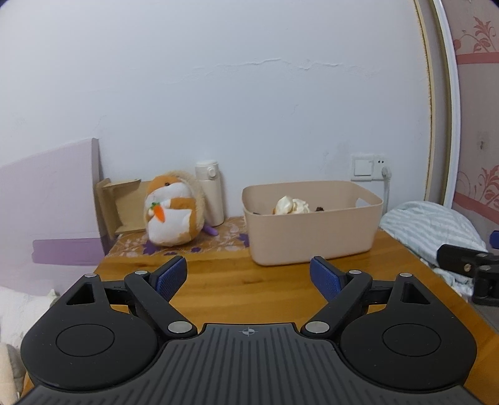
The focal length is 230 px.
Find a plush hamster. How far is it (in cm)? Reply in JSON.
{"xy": [173, 212], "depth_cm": 49.7}
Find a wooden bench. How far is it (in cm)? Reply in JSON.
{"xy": [218, 290], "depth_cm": 39.4}
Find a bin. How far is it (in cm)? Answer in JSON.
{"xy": [312, 237], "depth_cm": 41.8}
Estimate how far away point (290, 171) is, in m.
0.681
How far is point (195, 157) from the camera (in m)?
0.641
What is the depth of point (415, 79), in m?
0.598
